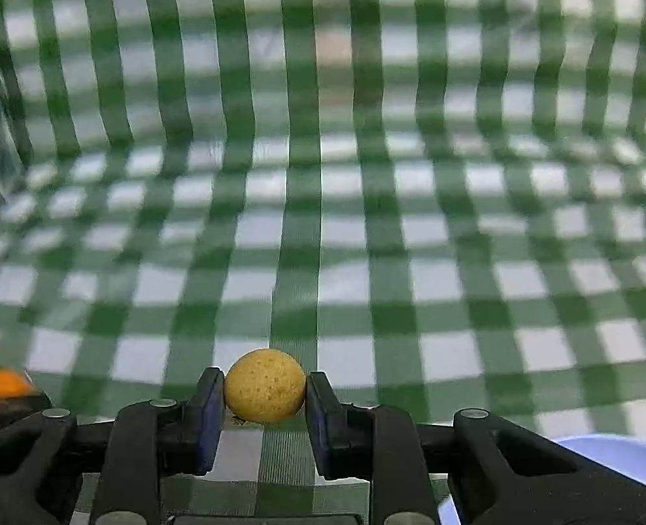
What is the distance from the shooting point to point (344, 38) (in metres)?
0.419

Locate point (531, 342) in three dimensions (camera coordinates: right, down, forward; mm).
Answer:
(131, 49, 283)

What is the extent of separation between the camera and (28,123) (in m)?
0.432

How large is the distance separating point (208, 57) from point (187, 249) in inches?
7.78

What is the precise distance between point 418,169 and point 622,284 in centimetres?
19.6

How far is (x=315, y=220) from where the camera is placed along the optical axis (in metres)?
0.372

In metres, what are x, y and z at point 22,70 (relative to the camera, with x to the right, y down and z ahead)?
(-0.299, -0.199, 0.401)

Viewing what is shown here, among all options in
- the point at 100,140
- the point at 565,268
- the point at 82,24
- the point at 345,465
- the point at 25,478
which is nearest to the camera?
the point at 25,478

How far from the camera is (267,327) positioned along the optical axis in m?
0.298

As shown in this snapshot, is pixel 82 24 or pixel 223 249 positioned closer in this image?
pixel 223 249

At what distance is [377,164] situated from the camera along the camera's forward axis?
42.0cm

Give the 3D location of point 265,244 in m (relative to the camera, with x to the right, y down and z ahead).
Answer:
(-0.041, -0.013, 0.352)

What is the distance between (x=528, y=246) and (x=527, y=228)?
20mm

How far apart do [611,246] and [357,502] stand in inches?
10.88

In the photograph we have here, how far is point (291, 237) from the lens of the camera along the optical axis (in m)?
0.359

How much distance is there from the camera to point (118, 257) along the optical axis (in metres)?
0.342

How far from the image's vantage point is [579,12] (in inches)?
15.49

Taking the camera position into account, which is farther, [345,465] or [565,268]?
[565,268]

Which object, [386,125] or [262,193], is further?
[386,125]

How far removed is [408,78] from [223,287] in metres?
0.270

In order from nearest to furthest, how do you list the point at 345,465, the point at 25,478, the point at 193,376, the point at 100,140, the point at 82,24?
the point at 25,478
the point at 345,465
the point at 193,376
the point at 82,24
the point at 100,140

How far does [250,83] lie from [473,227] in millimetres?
242

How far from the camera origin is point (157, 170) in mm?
435
